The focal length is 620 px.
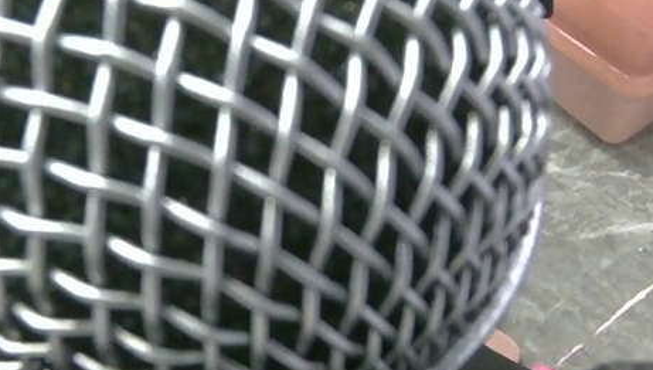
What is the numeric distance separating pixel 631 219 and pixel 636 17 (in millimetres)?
188

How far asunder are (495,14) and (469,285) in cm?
2.7

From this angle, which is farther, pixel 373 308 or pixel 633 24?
pixel 633 24

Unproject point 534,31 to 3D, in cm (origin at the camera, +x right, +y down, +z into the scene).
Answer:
(2.1, -1.6, 6.5)

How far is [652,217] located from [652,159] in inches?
2.35

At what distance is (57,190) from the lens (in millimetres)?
49

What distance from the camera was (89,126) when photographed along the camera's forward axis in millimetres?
48

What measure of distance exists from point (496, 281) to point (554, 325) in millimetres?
503

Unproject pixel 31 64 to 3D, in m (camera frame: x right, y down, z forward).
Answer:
(-0.024, -0.010, 0.048)

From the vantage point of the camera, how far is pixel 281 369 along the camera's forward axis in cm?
5.6

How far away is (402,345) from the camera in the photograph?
0.061m

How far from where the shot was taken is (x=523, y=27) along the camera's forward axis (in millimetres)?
62

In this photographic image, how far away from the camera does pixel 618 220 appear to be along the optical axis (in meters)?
0.560

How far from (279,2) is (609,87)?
0.521 meters

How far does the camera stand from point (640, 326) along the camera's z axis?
0.514 meters

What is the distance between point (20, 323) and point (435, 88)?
0.138ft

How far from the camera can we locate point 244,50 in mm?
49

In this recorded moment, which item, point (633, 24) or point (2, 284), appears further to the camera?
point (633, 24)

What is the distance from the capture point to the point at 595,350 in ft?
1.682

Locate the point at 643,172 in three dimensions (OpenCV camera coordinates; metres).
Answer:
(0.288, -0.012, 0.576)

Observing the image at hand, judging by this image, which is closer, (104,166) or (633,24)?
(104,166)
